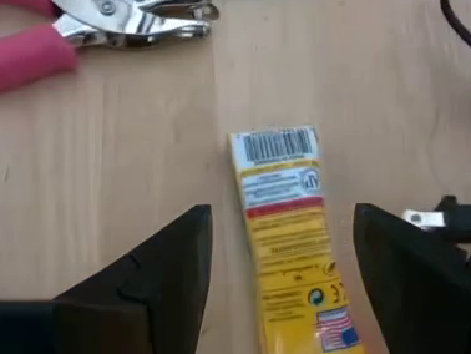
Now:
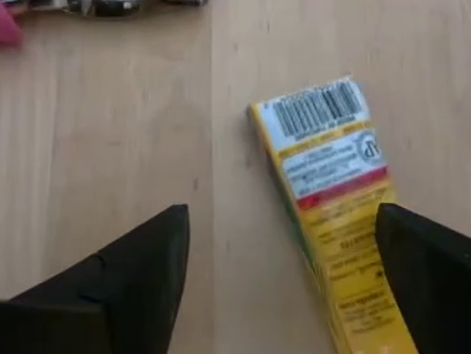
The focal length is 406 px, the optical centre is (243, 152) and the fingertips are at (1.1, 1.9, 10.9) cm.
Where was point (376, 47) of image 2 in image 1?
[341, 62]
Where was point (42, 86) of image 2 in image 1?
[93, 100]
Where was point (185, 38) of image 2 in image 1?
[193, 59]
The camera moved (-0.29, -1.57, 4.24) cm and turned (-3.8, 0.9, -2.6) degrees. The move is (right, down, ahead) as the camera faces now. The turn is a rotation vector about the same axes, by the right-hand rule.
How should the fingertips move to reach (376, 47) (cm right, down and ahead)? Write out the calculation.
In image 1: (341, 62)
Lens distortion: small
With the camera's turn undone = (341, 62) rotated by (3.8, -0.9, 2.6) degrees = (340, 38)
Shift in x = 340 - 376 = -36 px
Pixels from centre = 340 - 243 = 97 px
Depth = (focal length × move right - pixels from centre × move ahead) / shift = (406 × (-0.29) - 97 × 4.24) / (-36) = (-117.74 - 411.28) / (-36) = -529.02 / (-36) = 14.7 cm
Right of the camera = (x - centre x) × depth / focal length = (376 - 243) × 14.7 / 406 = 4.8 cm
Down from the camera = (y - centre y) × depth / focal length = (47 - 152) × 14.7 / 406 = -3.8 cm
From the fingertips = (right, down, depth) - fingertips = (4.8, -3.8, 14.7) - (1.1, 1.9, 10.9) = (3.7, -5.7, 3.8) cm
Between the fingers? no
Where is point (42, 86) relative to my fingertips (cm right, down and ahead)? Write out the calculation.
In image 1: (93, 100)
Lens distortion: small
With the camera's turn undone = (93, 100) rotated by (3.8, -0.9, 2.6) degrees = (87, 65)
Shift in x = 87 - 42 = 45 px
Pixels from centre = 87 - 243 = -156 px
Depth = (focal length × move right - pixels from centre × move ahead) / shift = (406 × (-0.29) - (-156) × 4.24) / 45 = (-117.74 - (-661.44)) / 45 = 543.7 / 45 = 12.1 cm
Right of the camera = (x - centre x) × depth / focal length = (42 - 243) × 12.1 / 406 = -6.0 cm
Down from the camera = (y - centre y) × depth / focal length = (86 - 152) × 12.1 / 406 = -2.0 cm
From the fingertips = (right, down, depth) - fingertips = (-6.0, -2.0, 12.1) - (1.1, 1.9, 10.9) = (-7.1, -3.9, 1.2) cm
Between the fingers? no
